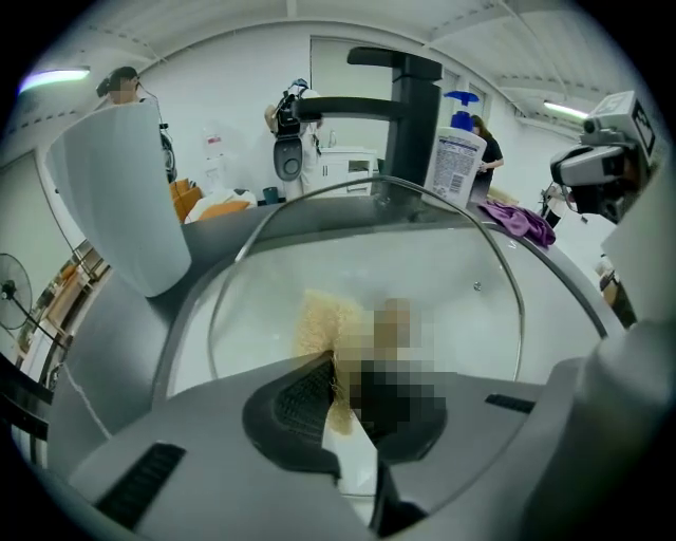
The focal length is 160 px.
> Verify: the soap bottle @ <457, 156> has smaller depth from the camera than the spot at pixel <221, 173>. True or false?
True
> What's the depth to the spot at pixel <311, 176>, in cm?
167.0 cm
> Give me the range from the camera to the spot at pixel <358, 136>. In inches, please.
79.0 in
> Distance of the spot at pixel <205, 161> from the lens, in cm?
147.5 cm
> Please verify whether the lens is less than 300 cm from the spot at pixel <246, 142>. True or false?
True
